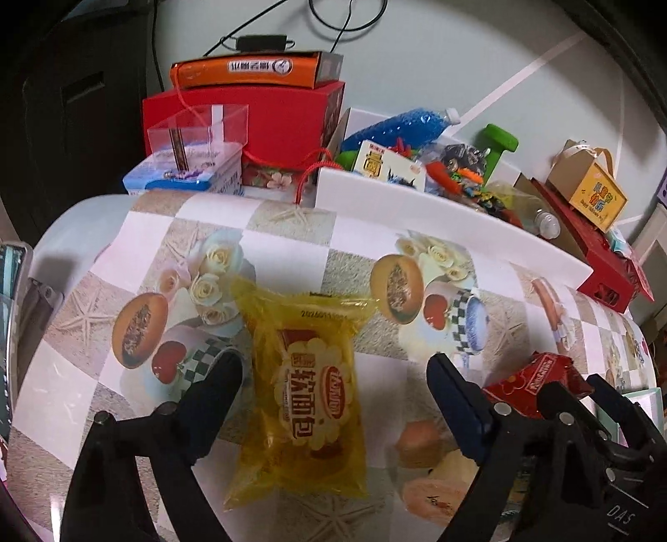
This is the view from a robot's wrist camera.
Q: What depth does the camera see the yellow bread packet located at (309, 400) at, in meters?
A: The depth is 0.083 m.
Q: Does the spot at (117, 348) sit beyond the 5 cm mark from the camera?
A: yes
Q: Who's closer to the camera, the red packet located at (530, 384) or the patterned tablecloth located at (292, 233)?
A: Should be the red packet.
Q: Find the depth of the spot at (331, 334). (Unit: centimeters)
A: 10.0 cm, roughly.
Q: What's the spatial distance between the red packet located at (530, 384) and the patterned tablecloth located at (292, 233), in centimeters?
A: It comes to 19.1 cm.
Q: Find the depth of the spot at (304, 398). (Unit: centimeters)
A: Roughly 8.3 cm.
